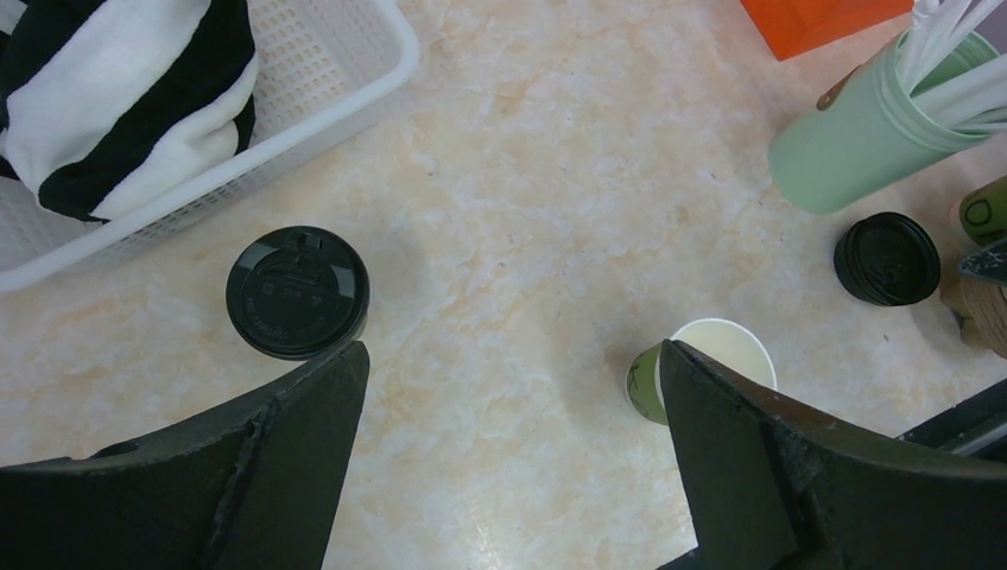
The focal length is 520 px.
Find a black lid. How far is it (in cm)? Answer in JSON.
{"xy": [298, 285], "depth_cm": 33.0}
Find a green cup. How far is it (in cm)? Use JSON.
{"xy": [865, 141], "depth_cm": 43.7}
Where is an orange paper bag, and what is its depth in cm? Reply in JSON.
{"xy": [798, 24], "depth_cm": 53.3}
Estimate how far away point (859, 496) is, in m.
0.06
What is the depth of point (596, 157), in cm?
51.5
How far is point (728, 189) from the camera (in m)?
0.53
